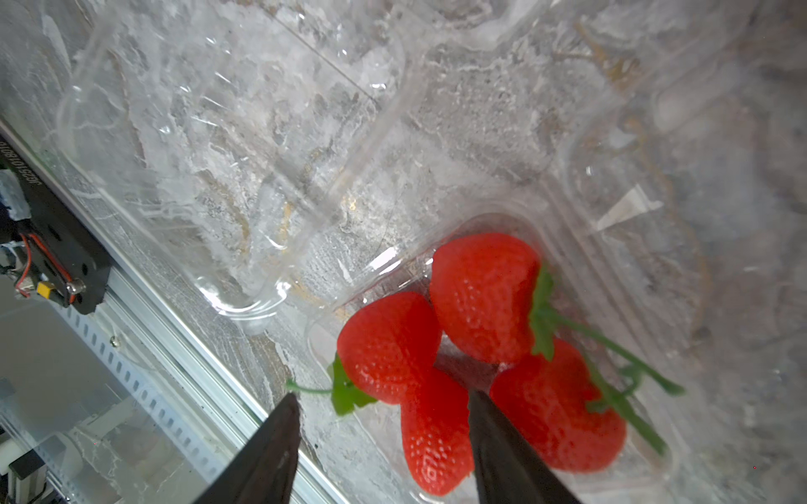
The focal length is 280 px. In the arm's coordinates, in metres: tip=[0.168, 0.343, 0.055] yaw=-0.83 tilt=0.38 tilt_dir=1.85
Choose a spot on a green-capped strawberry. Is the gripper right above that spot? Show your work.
Green-capped strawberry: at (542, 392)
Spot straight below the gripper: (399, 386)
Error right in the image ~ 0.047 m
Error up in the image ~ 0.006 m (as if seen from straight overhead; perspective puts the point's pixel below the landing spot)
Image right, in the arm's axes = (cos(yaw), sin(yaw)) = (cos(-0.83), sin(-0.83)) = (0.675, -0.738)
Image up, in the arm's axes = (-sin(yaw), cos(yaw)) = (0.738, 0.675)
Move = error right * image right + error up * image up = 0.047 * (0.675, -0.738) + 0.006 * (0.738, 0.675) = (0.036, -0.031) m
Goal = tip + move = (0.168, 0.343) + (0.036, -0.031) = (0.204, 0.312) m
Length of the move = sqrt(0.036**2 + (-0.031)**2) = 0.048 m
Lined up (within 0.02 m)? 0.048 >= 0.02, so no
